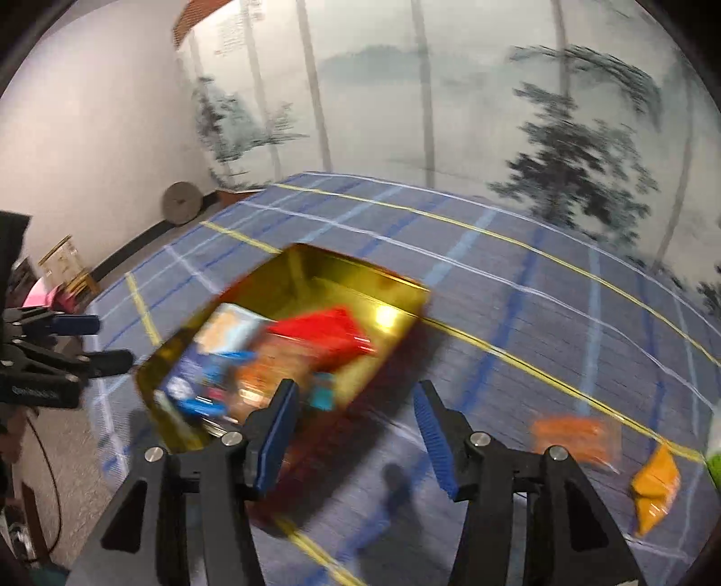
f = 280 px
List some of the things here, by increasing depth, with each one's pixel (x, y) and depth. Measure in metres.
- round grey object: [153, 454], 0.057 m
- round grey object: [559, 453], 0.058 m
- round grey object: [480, 439], 0.071 m
- round grey object: [233, 438], 0.071 m
- orange snack packet: [278, 358], 0.191 m
- blue and white packet: [217, 345], 0.208 m
- red snack packet: [338, 340], 0.243 m
- gold box: [303, 278], 0.336 m
- round grey object: [182, 202], 2.360 m

